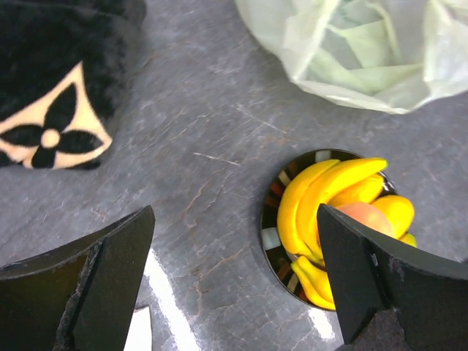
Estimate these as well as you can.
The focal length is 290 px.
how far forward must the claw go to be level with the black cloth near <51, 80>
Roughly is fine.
About 20 cm.
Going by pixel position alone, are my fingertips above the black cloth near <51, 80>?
No.
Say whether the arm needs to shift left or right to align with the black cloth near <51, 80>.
Left.
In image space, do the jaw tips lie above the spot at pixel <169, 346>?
Yes.
